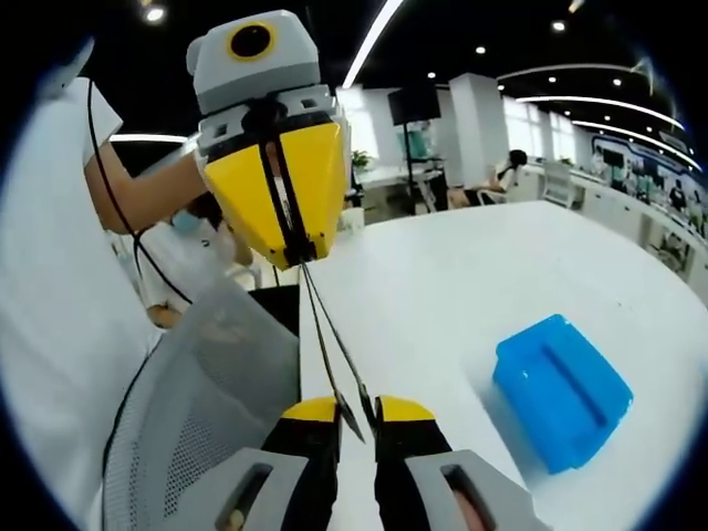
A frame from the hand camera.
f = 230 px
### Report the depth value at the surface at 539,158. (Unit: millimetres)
About 3487 millimetres.

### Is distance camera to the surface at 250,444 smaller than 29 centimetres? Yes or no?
Yes

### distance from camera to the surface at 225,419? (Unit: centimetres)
Approximately 18.8 centimetres.

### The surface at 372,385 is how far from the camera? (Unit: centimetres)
26.1 centimetres or so.

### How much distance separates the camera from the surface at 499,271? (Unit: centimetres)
That's 40.9 centimetres.

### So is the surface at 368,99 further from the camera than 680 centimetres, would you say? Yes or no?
No

